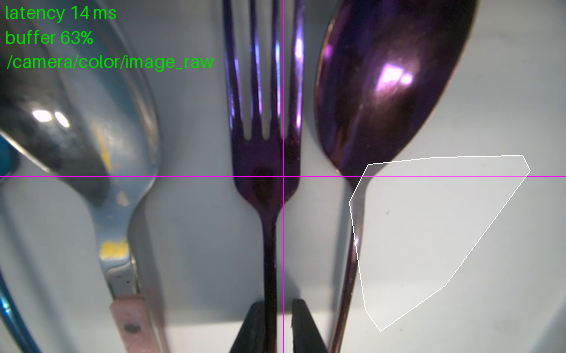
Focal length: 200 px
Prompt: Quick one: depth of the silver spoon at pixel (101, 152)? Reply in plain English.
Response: The silver spoon at pixel (101, 152) sits about 0.061 m away.

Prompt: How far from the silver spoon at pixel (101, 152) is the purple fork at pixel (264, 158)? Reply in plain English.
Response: 0.050 m or so.

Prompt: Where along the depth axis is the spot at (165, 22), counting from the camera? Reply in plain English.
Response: Roughly 0.054 m from the viewpoint.

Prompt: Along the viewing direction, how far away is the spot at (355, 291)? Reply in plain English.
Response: It's 0.100 m away.

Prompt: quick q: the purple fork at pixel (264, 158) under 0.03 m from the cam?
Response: no

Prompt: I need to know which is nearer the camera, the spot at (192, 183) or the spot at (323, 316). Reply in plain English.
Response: Looks like the spot at (192, 183).

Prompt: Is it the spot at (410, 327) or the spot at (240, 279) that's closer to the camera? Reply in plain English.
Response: The spot at (240, 279).

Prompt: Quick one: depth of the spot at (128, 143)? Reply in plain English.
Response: Roughly 0.060 m.

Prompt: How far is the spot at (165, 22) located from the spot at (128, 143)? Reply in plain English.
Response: It's about 0.034 m.

